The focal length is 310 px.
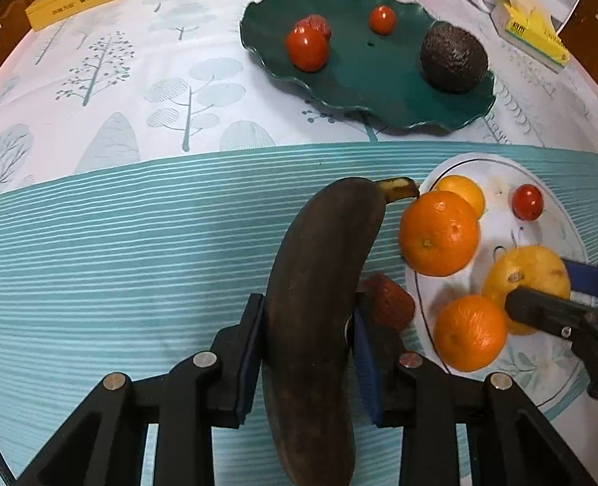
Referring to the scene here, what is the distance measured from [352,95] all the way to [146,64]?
0.605 ft

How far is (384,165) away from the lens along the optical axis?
194 mm

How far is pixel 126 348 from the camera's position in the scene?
0.449 ft

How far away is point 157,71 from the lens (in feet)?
0.69

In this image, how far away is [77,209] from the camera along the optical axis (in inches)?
6.33

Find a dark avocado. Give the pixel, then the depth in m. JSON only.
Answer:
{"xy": [453, 58], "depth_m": 0.189}

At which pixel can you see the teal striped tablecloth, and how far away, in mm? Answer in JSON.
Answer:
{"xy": [105, 247], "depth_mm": 155}

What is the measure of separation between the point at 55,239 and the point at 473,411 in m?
0.23

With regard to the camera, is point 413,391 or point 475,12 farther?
point 475,12

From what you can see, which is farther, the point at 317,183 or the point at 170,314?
the point at 317,183

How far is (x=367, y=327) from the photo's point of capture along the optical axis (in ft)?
0.32

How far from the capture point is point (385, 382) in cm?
7.6

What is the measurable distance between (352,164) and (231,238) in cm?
9.0

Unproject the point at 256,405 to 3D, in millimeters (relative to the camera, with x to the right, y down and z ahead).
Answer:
(-21, 81, 135)

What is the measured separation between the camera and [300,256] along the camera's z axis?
10.8 cm

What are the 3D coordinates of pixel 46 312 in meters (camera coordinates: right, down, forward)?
(-0.153, 0.045, 0.135)

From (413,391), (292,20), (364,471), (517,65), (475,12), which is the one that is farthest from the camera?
(475,12)

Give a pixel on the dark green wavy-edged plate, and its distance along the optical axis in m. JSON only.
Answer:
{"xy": [354, 88], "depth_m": 0.213}

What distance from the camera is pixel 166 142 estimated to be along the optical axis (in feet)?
0.60

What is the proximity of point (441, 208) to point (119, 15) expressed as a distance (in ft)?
1.37
